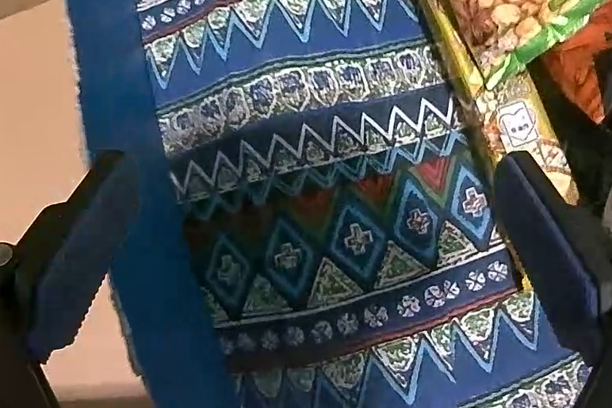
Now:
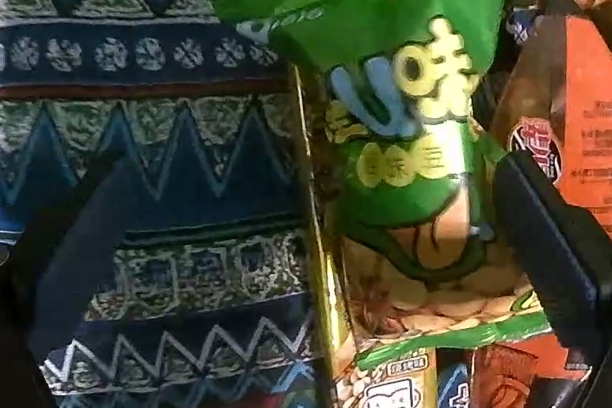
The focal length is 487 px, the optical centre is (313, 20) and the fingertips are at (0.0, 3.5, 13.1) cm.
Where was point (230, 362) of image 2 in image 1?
[408, 133]
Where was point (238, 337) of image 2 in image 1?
[410, 115]
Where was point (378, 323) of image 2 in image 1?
[481, 33]
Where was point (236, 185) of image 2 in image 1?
[388, 24]
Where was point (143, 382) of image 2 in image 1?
[354, 148]
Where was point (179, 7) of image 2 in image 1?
out of view
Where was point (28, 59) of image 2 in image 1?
out of view
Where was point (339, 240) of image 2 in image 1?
out of view
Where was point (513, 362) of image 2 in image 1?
[576, 57]
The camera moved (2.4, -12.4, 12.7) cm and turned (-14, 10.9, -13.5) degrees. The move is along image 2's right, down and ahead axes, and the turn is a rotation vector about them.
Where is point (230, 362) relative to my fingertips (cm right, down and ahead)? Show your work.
In image 1: (408, 133)
Lens distortion: too large to triangulate
Depth by eye ≈ 14.3 cm
Right of the camera ≈ -3.0 cm
Down from the camera ≈ 12.4 cm
From the fingertips = (right, down, depth) - fingertips = (-3.0, 12.4, 14.3) - (0.0, 3.5, 13.1) = (-3.0, 8.9, 1.2) cm
Would the fingertips close on that exact spot? no
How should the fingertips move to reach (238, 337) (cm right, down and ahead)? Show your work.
In image 1: (410, 115)
Lens distortion: too large to triangulate
Depth by eye ≈ 14.7 cm
Right of the camera ≈ -2.7 cm
Down from the camera ≈ 11.5 cm
From the fingertips = (right, down, depth) - fingertips = (-2.7, 11.5, 14.7) - (0.0, 3.5, 13.1) = (-2.7, 8.0, 1.6) cm
Would the fingertips close on that exact spot? no
